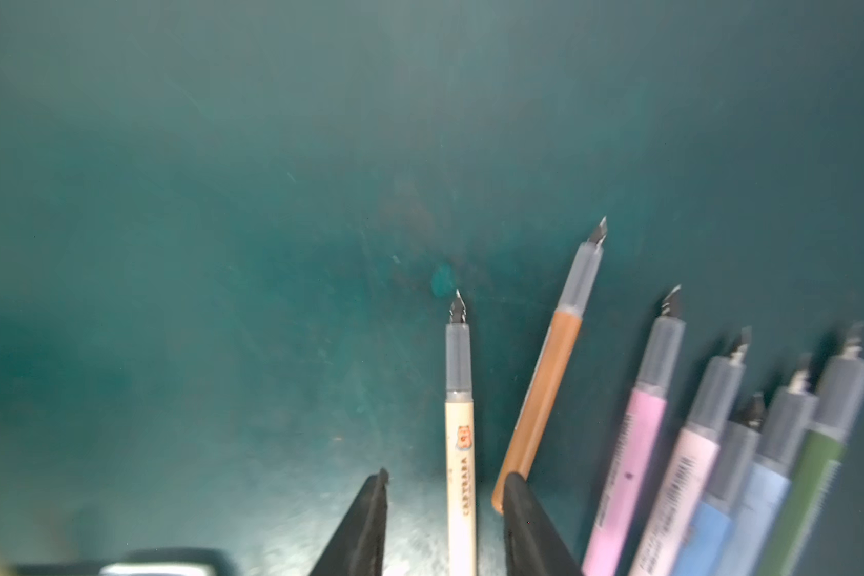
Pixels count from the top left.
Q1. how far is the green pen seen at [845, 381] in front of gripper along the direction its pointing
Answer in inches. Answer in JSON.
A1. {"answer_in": 1.6}

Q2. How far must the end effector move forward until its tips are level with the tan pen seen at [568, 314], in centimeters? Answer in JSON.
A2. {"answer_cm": 6.5}

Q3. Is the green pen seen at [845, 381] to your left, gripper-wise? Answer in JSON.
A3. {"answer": false}

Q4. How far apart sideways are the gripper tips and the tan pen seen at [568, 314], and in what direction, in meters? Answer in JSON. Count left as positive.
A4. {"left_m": -0.054}

